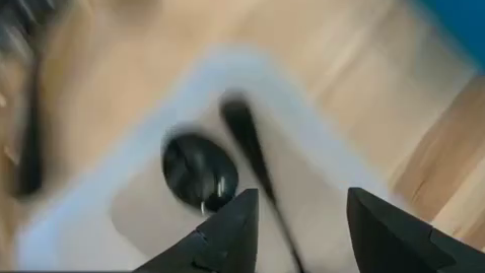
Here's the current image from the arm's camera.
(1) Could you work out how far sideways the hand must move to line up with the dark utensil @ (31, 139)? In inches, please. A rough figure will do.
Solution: left 6 in
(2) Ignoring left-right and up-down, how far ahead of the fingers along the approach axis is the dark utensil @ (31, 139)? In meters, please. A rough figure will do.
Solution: 0.07 m
